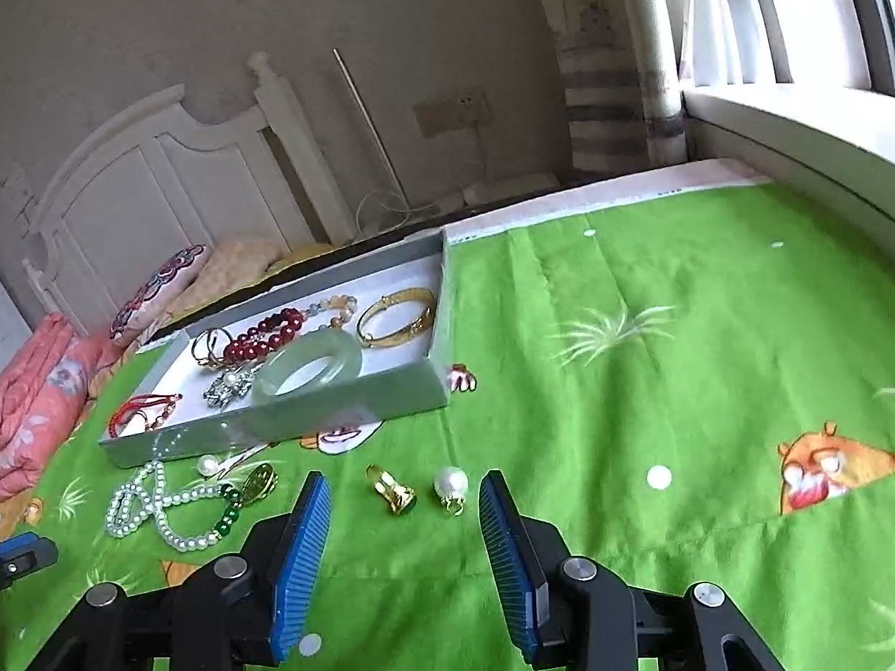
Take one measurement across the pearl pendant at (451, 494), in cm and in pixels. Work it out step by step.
True span ≈ 2.0 cm
Edges: (451, 466), (451, 514)
Apparent span = 514 - 466 = 48 px
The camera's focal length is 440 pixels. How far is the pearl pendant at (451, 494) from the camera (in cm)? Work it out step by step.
Depth = focal length · true span / apparent span = 440 · 2.0 / 48 = 18.3 cm
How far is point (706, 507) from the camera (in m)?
0.120
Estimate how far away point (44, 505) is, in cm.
32.8
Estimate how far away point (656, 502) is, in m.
0.131
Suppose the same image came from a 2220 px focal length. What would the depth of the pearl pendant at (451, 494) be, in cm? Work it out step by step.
Depth = focal length · true span / apparent span = 2220 · 2.0 / 48 = 92.5 cm
